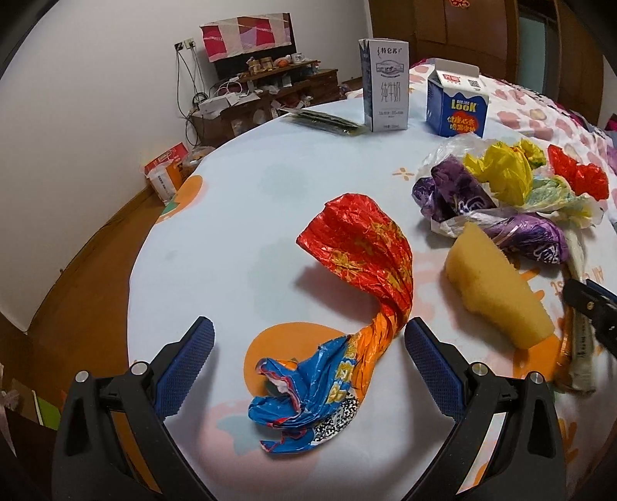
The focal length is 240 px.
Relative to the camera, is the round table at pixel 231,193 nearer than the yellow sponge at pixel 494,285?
No.
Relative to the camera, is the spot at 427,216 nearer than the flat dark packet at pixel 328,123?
Yes.
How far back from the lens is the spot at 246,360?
11.5 cm.
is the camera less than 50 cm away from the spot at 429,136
Yes.
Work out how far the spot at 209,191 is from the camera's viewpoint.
22.2 cm.
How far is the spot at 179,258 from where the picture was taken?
17.1 cm.
